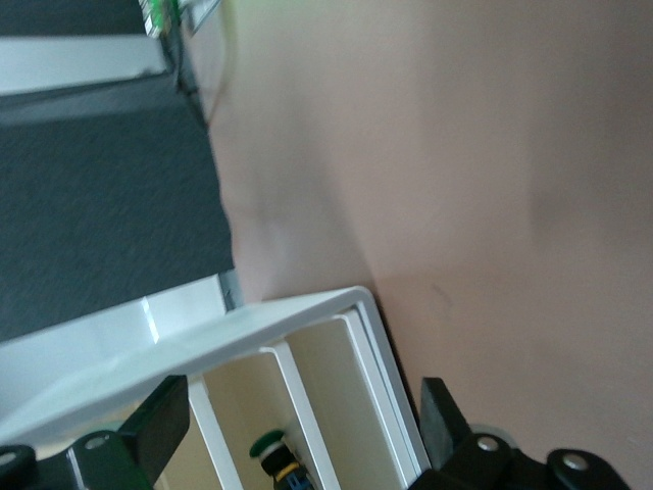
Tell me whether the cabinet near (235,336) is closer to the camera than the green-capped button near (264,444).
Yes
